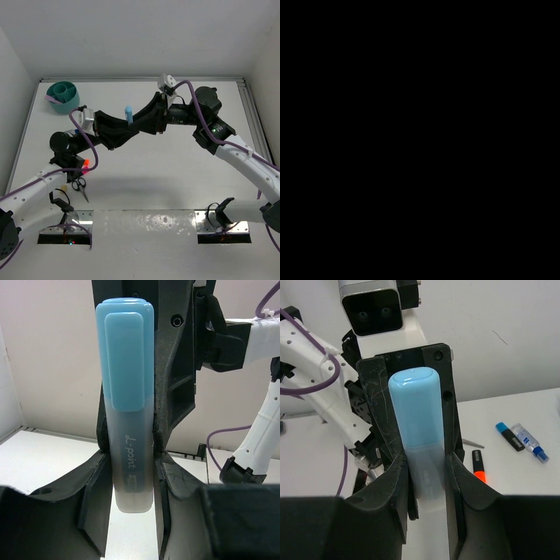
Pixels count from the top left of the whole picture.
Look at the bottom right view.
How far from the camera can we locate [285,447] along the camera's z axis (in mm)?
800

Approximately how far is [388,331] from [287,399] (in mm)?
874

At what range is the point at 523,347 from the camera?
29.30 inches

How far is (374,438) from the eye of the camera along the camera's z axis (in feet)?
1.674

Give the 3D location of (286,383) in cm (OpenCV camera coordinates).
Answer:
(-24.6, -6.7, 43.2)

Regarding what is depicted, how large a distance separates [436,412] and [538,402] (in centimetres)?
69.0

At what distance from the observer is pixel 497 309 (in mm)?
671

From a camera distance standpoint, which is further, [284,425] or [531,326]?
[284,425]

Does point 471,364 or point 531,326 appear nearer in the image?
point 531,326

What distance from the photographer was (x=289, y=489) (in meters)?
0.663

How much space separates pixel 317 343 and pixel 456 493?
36.5 centimetres

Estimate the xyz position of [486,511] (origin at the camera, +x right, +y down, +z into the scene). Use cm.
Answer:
(1.2, 1.7, 4.1)

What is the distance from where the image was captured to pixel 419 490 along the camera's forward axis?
149 millimetres

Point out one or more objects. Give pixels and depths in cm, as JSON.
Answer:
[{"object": "orange-and-black marker", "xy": [478, 465], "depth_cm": 57.5}, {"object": "blue-and-black marker", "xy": [509, 435], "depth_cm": 62.0}]

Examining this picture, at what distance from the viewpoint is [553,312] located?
66.9cm

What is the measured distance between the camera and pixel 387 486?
0.089 metres

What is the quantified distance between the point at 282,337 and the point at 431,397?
358 mm

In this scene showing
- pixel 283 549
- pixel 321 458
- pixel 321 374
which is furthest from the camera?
pixel 321 458
